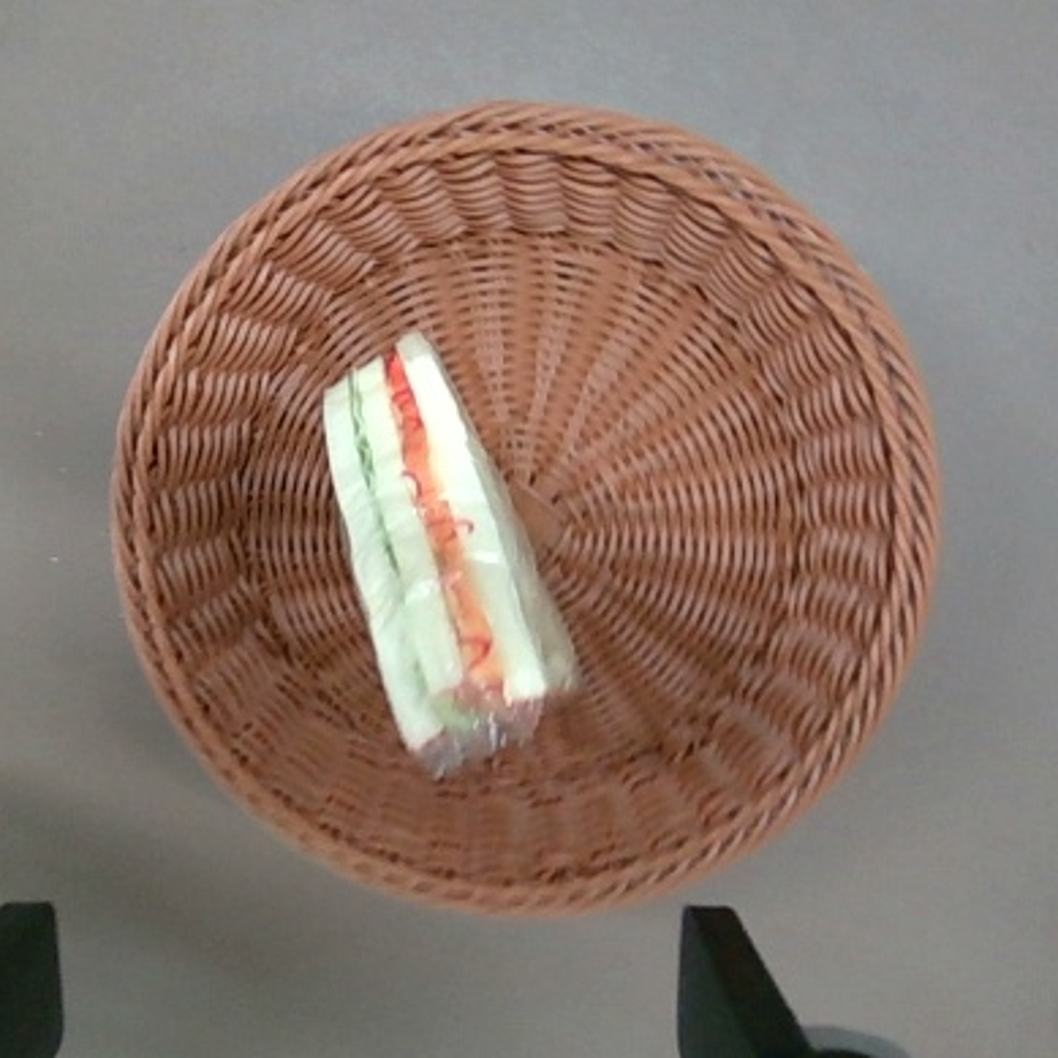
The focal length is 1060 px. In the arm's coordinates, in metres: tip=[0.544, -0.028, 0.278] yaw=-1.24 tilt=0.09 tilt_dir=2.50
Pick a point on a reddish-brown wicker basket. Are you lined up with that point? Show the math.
Reddish-brown wicker basket: pixel (749, 461)
Spot straight below the gripper: (450, 646)
Error right in the picture: about 0.106 m
Error up in the picture: about 0.044 m
Picture right, in the arm's axes = (cos(yaw), sin(yaw)) = (cos(-1.24), sin(-1.24)) = (0.325, -0.946)
Picture up, in the arm's axes = (-sin(yaw), cos(yaw)) = (0.946, 0.325)
Move = error right * picture right + error up * picture up = 0.106 * (0.325, -0.946) + 0.044 * (0.946, 0.325) = (0.076, -0.086) m
New position = tip + move = (0.544, -0.028) + (0.076, -0.086) = (0.620, -0.114) m
Length of the move = sqrt(0.076^2 + (-0.086)^2) = 0.115 m
Lined up (within 0.02 m)? 0.115 >= 0.02, so no
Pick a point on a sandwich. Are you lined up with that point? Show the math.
Sandwich: pixel (444, 572)
Spot straight below the gripper: (450, 646)
Error right in the picture: about -0.003 m
Error up in the picture: about 0.019 m
Picture right, in the arm's axes = (cos(yaw), sin(yaw)) = (cos(-1.24), sin(-1.24)) = (0.325, -0.946)
Picture up, in the arm's axes = (-sin(yaw), cos(yaw)) = (0.946, 0.325)
Move = error right * picture right + error up * picture up = -0.003 * (0.325, -0.946) + 0.019 * (0.946, 0.325) = (0.017, 0.009) m
New position = tip + move = (0.544, -0.028) + (0.017, 0.009) = (0.561, -0.019) m
Length of the move = sqrt(0.017^2 + 0.009^2) = 0.019 m
Lined up (within 0.02 m)? 0.019 < 0.02, so yes
